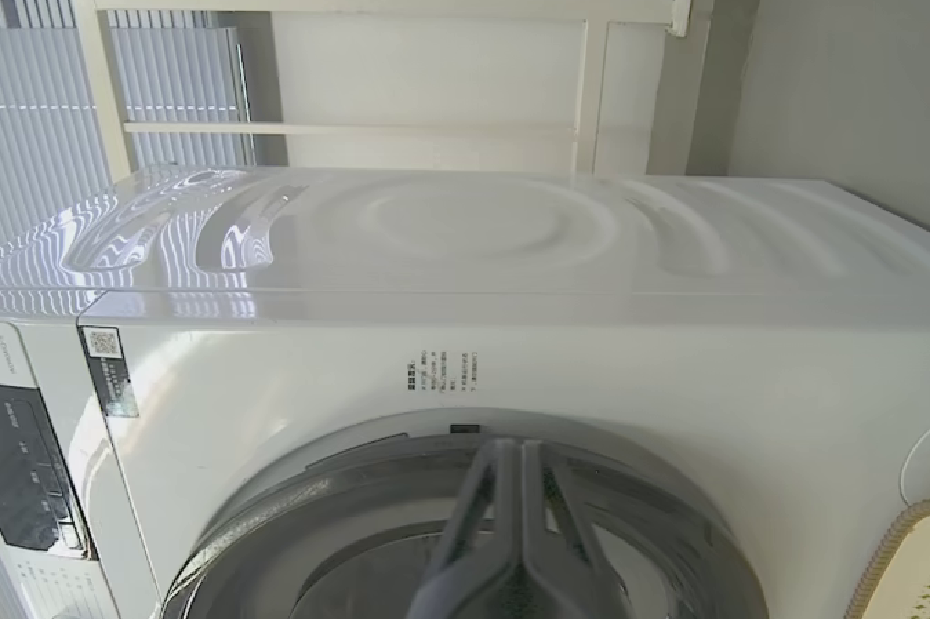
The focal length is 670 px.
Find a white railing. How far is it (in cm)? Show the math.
Position in the image: (594, 8)
Edges: (75, 18), (687, 18)
Apparent size = 687 - 75 = 612 px
Actual size ≈ 93.0 cm
Depth = focal length × actual size / apparent size = 670 × 93.0 / 612 = 101.8 cm
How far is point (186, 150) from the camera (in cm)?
115.8
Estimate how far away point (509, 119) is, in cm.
116.0
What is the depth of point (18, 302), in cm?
42.6
